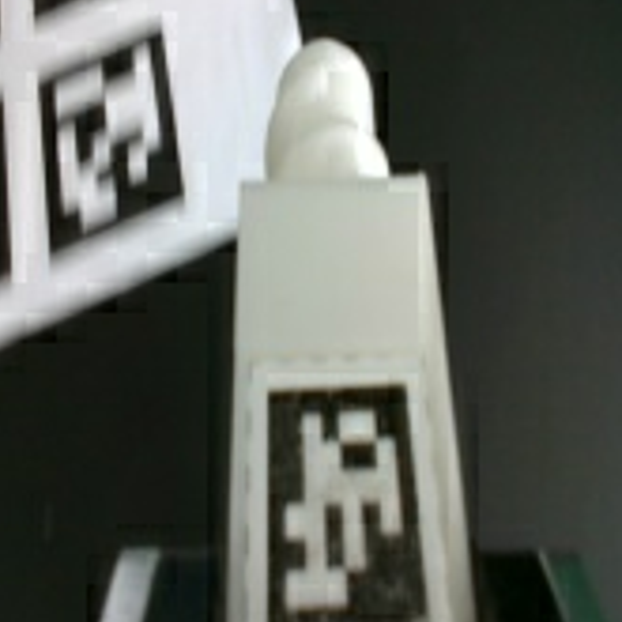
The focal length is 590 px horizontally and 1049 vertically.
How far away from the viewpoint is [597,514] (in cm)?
18.4

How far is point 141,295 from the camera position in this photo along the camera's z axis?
0.203m

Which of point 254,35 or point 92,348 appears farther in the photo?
point 254,35

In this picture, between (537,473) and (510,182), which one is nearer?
(537,473)

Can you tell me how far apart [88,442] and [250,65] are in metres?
0.095

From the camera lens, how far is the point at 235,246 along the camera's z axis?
0.676 ft

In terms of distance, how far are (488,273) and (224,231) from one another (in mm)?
91

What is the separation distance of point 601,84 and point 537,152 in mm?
30

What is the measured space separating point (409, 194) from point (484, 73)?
0.142 meters

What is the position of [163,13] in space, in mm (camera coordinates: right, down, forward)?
(-57, -65, 229)

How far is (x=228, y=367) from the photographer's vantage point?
0.197 m

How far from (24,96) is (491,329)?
0.177 m

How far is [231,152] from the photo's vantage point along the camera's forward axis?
214 millimetres

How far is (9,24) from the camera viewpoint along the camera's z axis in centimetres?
23.0

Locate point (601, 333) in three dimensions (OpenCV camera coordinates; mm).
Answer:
(94, 4, 196)

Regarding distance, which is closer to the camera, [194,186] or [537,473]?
[537,473]

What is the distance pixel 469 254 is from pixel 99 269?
127mm

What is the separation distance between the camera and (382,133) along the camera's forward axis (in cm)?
21.4

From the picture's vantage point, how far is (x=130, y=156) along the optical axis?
215 millimetres

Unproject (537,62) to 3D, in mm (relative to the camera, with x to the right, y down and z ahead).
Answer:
(83, -52, 219)

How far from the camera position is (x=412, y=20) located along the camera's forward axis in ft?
0.738
